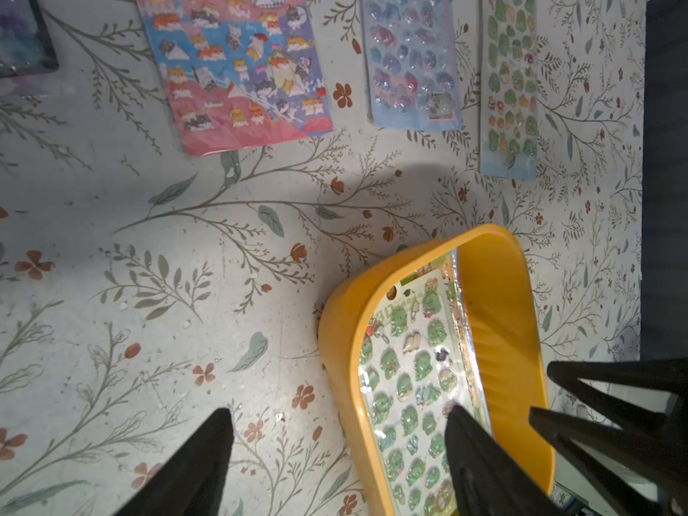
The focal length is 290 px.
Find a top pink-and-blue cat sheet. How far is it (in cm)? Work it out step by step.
Pixel: (233, 50)
Edge pixels: (163, 79), (315, 52)
Size in pixels = sqrt((315 - 163)^2 + (79 - 52)^2) = 154 px
True size ≈ 9.4 cm
Depth = focal length * true size / size in pixels = 290 * 9.4 / 154 = 17.7 cm
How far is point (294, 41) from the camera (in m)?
0.182
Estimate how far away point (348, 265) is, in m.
0.213
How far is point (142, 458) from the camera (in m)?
0.154
